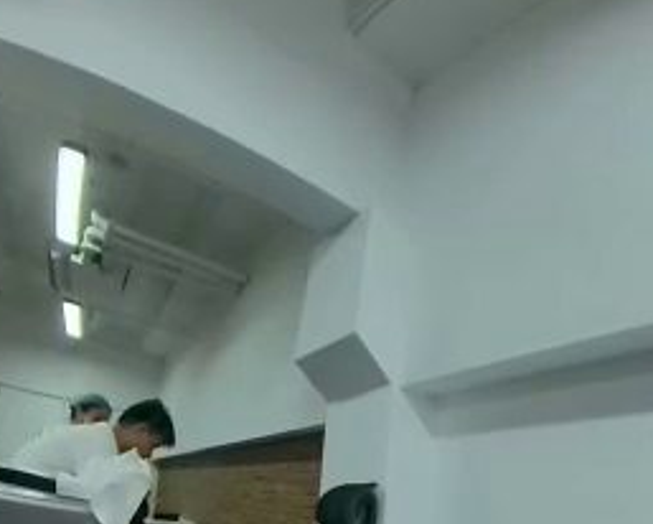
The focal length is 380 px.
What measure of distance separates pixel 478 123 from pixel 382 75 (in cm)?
73.3

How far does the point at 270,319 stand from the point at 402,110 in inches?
55.95

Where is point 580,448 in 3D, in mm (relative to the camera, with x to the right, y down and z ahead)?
(601, 420, 704)

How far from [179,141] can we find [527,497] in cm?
151.5

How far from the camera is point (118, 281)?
405.9 cm

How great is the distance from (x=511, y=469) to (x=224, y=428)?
7.252 ft

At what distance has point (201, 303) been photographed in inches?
172.97

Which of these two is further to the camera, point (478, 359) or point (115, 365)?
point (115, 365)

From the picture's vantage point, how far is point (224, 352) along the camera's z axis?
3172mm

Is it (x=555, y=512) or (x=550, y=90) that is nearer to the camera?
(x=555, y=512)

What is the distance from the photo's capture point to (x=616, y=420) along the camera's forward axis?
0.665 meters

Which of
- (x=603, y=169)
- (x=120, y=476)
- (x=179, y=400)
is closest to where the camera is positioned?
(x=120, y=476)

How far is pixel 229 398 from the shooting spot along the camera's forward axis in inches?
105.07

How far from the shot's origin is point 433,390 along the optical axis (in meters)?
1.137

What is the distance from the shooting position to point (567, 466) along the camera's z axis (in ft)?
2.317

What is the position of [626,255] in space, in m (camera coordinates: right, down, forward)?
(0.642, -0.062, 0.706)

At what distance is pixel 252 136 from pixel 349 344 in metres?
0.759

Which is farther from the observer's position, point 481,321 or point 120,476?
point 481,321

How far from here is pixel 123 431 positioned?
1560mm

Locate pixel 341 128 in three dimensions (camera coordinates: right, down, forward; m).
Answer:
(0.046, -0.535, 1.646)

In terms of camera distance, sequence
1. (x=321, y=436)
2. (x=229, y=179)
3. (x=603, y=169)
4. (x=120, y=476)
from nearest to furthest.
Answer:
(x=120, y=476) → (x=603, y=169) → (x=229, y=179) → (x=321, y=436)

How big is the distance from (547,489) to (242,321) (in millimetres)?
2612

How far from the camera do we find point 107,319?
493.5 cm
